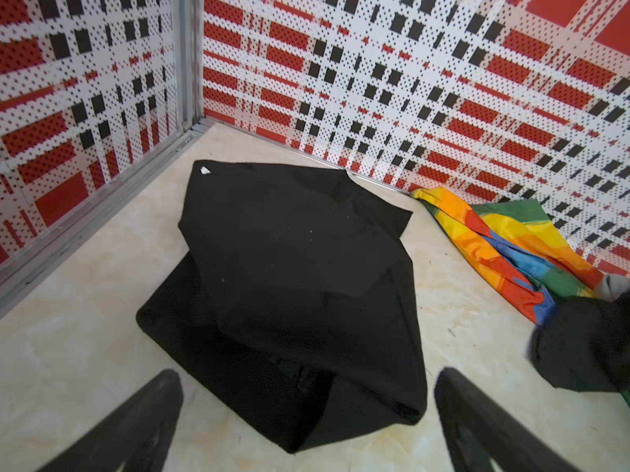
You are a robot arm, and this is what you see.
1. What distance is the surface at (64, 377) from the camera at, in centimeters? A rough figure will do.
Depth: 21 cm.
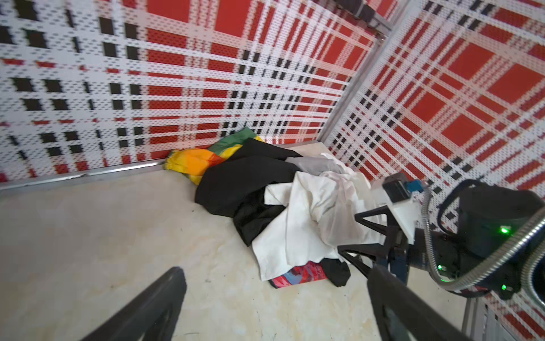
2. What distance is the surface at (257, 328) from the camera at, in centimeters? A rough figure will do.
Depth: 34 cm.
